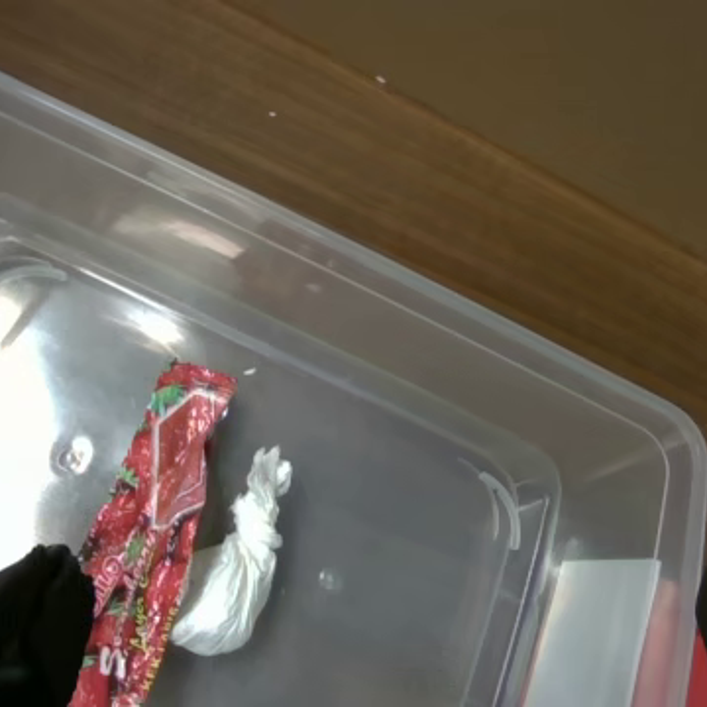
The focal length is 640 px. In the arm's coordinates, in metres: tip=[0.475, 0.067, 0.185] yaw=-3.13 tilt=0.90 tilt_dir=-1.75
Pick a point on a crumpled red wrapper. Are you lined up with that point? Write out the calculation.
Crumpled red wrapper: at (160, 499)
Where the gripper would land if lowered straight down: (284, 619)
Offset right in the image ≈ -0.054 m
Offset up in the image ≈ 0.042 m
Image right, in the arm's axes = (cos(yaw), sin(yaw)) = (cos(-3.13), sin(-3.13)) = (-1.000, -0.012)
Image up, in the arm's axes = (-sin(yaw), cos(yaw)) = (0.012, -1.000)
Move = offset right × image right + offset up × image up = -0.054 × (-1.000, -0.012) + 0.042 × (0.012, -1.000) = (0.055, -0.041) m
New position = tip + move = (0.475, 0.067) + (0.055, -0.041) = (0.530, 0.026) m
Length of the move = √(0.055² + (-0.041)²) = 0.069 m
Lined up (within 0.02 m)? 0.069 ≥ 0.02, so no
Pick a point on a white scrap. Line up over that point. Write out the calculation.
White scrap: at (234, 578)
Where the gripper would land if lowered straight down: (284, 619)
Offset right in the image ≈ -0.022 m
Offset up in the image ≈ 0.013 m
Image right, in the arm's axes = (cos(yaw), sin(yaw)) = (cos(-3.13), sin(-3.13)) = (-1.000, -0.012)
Image up, in the arm's axes = (-sin(yaw), cos(yaw)) = (0.012, -1.000)
Move = offset right × image right + offset up × image up = -0.022 × (-1.000, -0.012) + 0.013 × (0.012, -1.000) = (0.022, -0.013) m
New position = tip + move = (0.475, 0.067) + (0.022, -0.013) = (0.497, 0.054) m
Length of the move = √(0.022² + (-0.013)²) = 0.026 m
Lined up already (within 0.02 m)? 0.026 ≥ 0.02, so no
